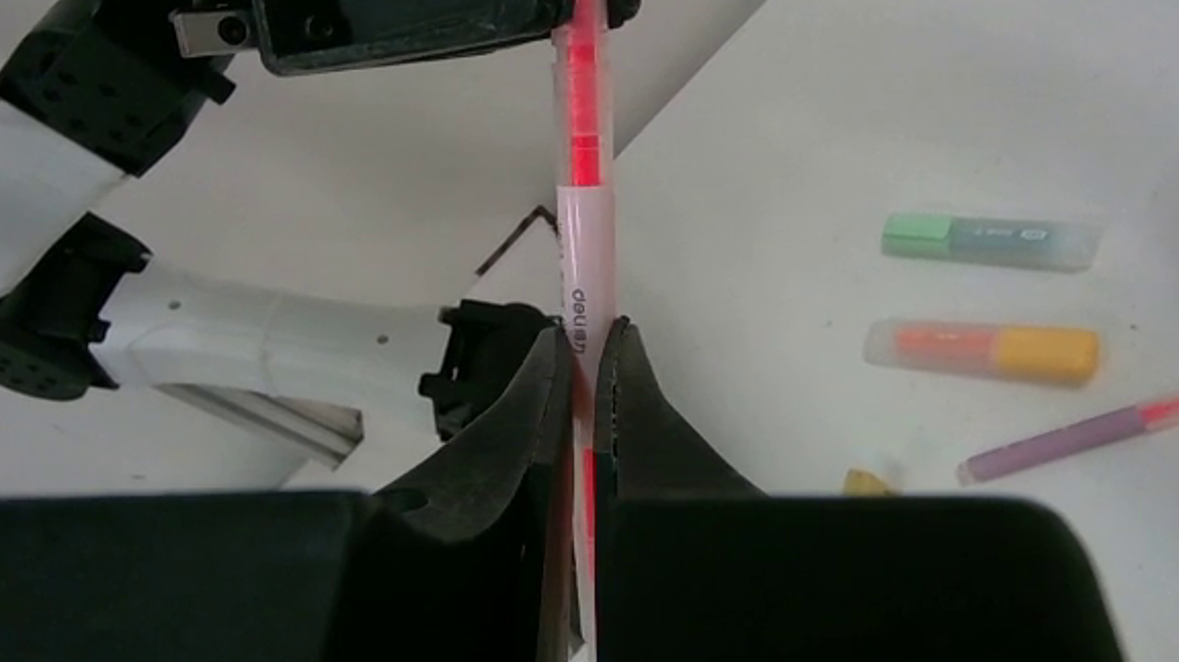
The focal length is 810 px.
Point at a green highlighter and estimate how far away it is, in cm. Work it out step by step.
Pixel: (987, 238)
Edges: (882, 236), (1097, 248)
Span in the image = sqrt((1097 - 882)**2 + (248 - 236)**2) = 215 px
Real span ~ 11.3 cm
Depth = focal length * real span / span in the image = 810 * 11.3 / 215 = 42.6 cm
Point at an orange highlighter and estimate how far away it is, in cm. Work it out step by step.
Pixel: (987, 349)
Edges: (868, 342), (1101, 359)
Span in the image = sqrt((1101 - 868)**2 + (359 - 342)**2) = 234 px
Real span ~ 12.1 cm
Depth = focal length * real span / span in the image = 810 * 12.1 / 234 = 41.9 cm
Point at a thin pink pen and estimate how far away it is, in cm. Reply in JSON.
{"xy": [1098, 431], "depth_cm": 34.7}
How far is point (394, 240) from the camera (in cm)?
74.9
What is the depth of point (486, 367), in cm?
45.1
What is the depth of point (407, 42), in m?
0.155
